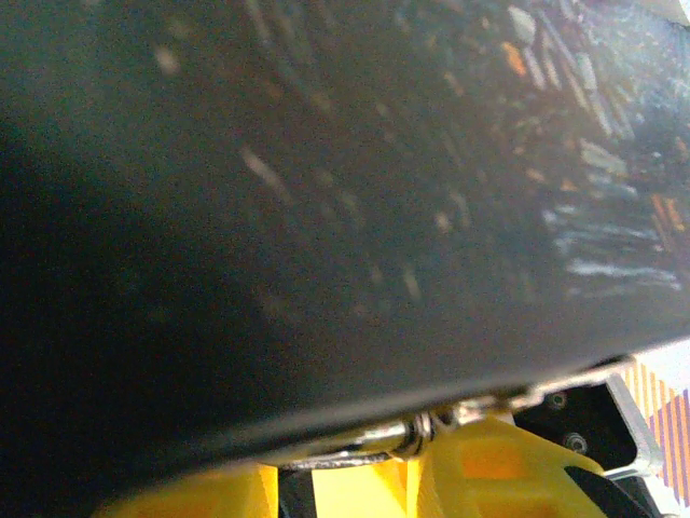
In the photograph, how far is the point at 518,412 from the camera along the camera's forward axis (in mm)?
181

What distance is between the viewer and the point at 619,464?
151 mm

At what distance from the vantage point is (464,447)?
0.066m

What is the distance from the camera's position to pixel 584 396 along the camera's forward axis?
165mm

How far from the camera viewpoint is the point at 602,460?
15.5cm

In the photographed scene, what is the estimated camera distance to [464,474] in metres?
0.060

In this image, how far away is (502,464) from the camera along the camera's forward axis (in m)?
0.063
